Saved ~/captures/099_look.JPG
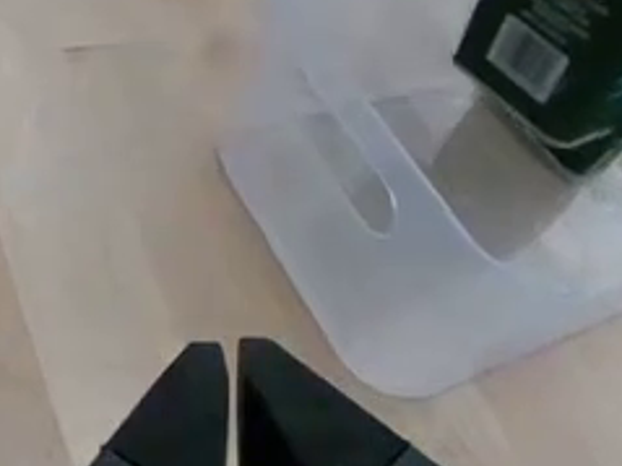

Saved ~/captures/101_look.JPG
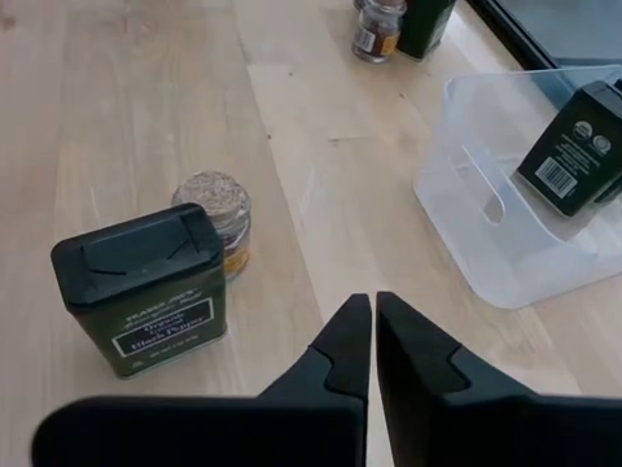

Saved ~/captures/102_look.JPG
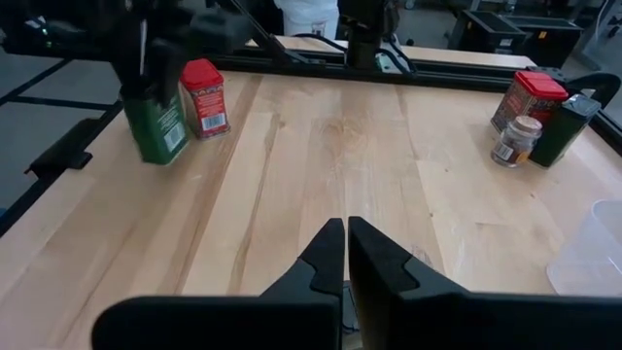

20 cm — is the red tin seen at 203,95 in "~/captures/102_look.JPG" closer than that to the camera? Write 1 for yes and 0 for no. 0
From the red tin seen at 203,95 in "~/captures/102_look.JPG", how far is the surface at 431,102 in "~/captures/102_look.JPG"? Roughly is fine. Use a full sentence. distance from the red tin seen at 203,95 in "~/captures/102_look.JPG" to the surface at 431,102 in "~/captures/102_look.JPG" is roughly 36 cm
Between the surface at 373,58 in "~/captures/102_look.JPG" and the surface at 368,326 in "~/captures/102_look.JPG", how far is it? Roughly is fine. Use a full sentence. The estimated distance from the surface at 373,58 in "~/captures/102_look.JPG" to the surface at 368,326 in "~/captures/102_look.JPG" is 55 cm.
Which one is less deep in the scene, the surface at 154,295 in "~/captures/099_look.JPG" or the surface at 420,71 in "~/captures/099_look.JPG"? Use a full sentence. Of the surface at 420,71 in "~/captures/099_look.JPG" and the surface at 154,295 in "~/captures/099_look.JPG", the one nearer the lens is the surface at 154,295 in "~/captures/099_look.JPG".
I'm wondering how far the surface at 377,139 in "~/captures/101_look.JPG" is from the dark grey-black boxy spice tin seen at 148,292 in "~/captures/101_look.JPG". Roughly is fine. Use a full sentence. A straight line from the dark grey-black boxy spice tin seen at 148,292 in "~/captures/101_look.JPG" to the surface at 377,139 in "~/captures/101_look.JPG" would be 24 cm long.
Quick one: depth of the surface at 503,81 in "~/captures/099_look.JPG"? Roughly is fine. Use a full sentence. The depth of the surface at 503,81 in "~/captures/099_look.JPG" is 33 cm.
